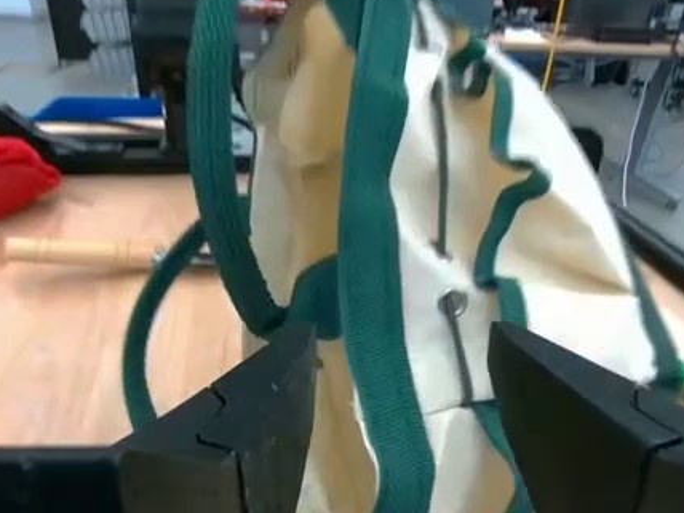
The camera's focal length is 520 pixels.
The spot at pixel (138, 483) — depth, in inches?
Somewhere near 1.5 inches.
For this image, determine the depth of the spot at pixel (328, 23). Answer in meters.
About 0.163 meters from the camera.
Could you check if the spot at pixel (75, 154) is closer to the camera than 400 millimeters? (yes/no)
No
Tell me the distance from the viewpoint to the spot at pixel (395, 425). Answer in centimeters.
The depth is 14.1 centimeters.
